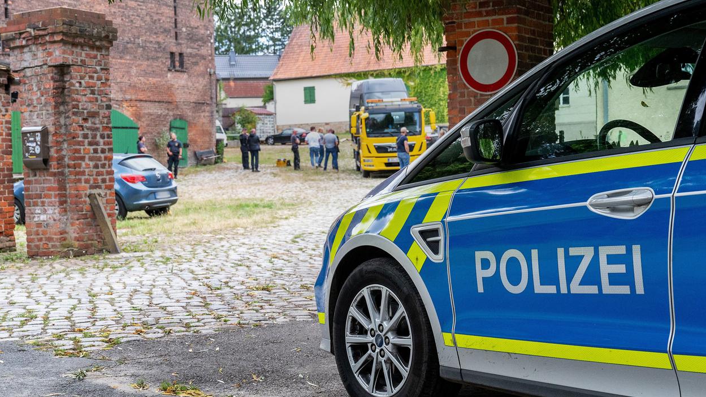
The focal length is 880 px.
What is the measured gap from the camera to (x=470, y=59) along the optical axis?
7.81 metres

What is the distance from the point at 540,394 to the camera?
11.4 ft

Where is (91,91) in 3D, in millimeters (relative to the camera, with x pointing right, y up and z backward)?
(-3401, 1395, -11374)

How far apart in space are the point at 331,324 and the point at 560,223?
1.59m

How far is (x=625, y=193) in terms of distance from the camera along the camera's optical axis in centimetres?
306

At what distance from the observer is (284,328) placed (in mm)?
6533

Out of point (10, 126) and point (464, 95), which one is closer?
point (464, 95)

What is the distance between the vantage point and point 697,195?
2.84 meters

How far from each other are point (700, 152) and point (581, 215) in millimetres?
476

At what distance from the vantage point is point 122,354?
5710mm

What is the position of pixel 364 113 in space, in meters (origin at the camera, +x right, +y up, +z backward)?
(0.38, 2.86, -29.48)

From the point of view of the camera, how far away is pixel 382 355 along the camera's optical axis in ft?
13.5

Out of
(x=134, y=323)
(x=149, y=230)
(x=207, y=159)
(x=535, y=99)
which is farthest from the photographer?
(x=207, y=159)

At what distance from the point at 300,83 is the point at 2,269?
1827 inches

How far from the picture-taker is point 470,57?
25.6 ft

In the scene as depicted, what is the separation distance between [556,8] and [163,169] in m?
11.6

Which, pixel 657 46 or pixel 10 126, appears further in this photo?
pixel 10 126

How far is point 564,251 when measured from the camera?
326cm

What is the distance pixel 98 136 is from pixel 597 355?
30.8 ft

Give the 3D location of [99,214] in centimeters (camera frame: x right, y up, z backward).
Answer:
(-330, -20, -1145)

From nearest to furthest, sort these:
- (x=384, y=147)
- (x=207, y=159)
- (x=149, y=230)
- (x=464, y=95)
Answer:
1. (x=464, y=95)
2. (x=149, y=230)
3. (x=384, y=147)
4. (x=207, y=159)

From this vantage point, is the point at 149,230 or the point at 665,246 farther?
the point at 149,230

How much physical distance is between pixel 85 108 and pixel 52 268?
223 centimetres
